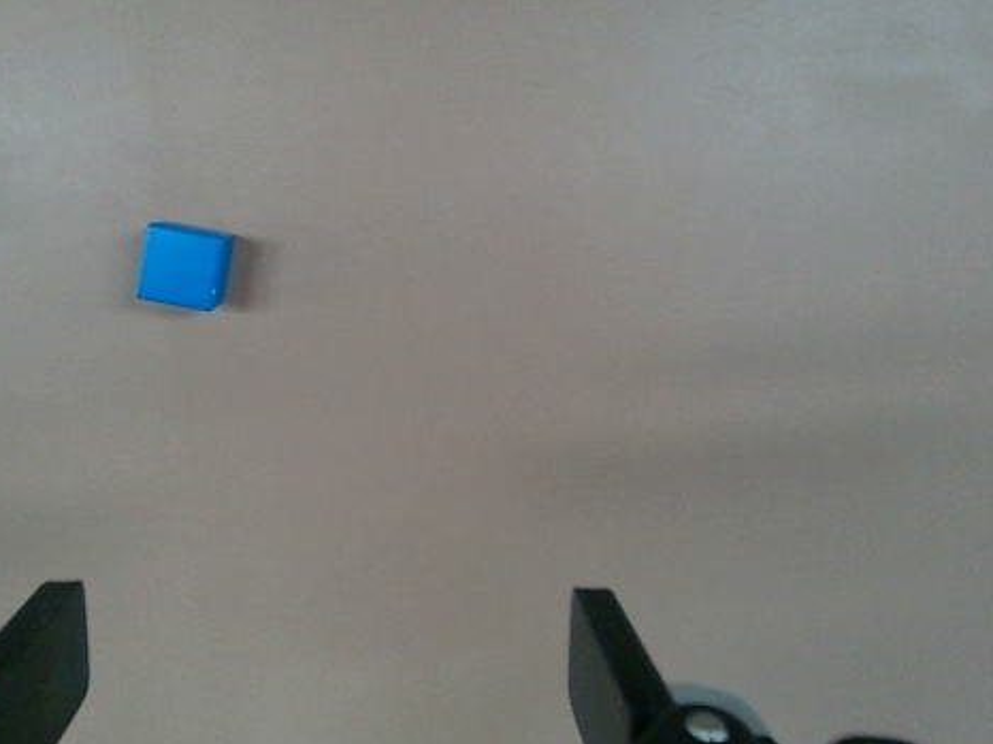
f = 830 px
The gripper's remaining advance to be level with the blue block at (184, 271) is 36.9 centimetres.
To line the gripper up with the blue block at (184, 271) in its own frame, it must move 4.1 centimetres up.
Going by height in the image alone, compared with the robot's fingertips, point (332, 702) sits lower.
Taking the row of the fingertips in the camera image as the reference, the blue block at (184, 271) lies above it.
